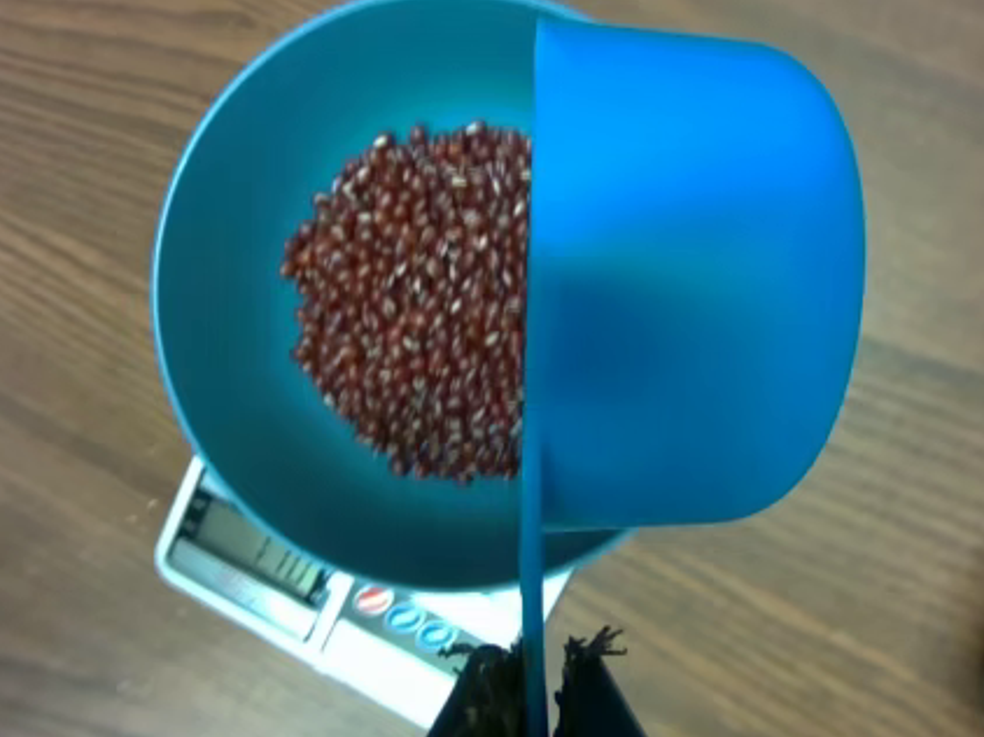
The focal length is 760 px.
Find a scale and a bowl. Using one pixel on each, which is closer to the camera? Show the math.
Scale: at (369, 633), depth ≈ 29.8 cm
Bowl: at (402, 61), depth ≈ 23.0 cm
Compare the depths: 23.0 < 29.8
Closer: bowl
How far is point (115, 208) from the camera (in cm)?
31.7
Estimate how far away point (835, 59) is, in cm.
29.6
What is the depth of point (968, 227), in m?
0.295
